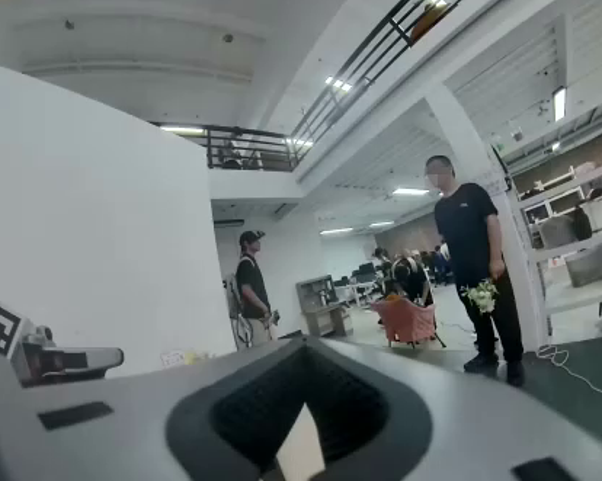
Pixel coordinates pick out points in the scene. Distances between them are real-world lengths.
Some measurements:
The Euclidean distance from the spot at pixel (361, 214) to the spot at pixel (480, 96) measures 4.21 m.
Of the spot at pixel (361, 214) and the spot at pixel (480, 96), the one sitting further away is the spot at pixel (361, 214).
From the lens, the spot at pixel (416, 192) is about 4.54 m away.
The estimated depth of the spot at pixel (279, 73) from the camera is 4.19 m.
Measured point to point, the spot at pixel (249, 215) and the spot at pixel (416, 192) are 3.74 m apart.
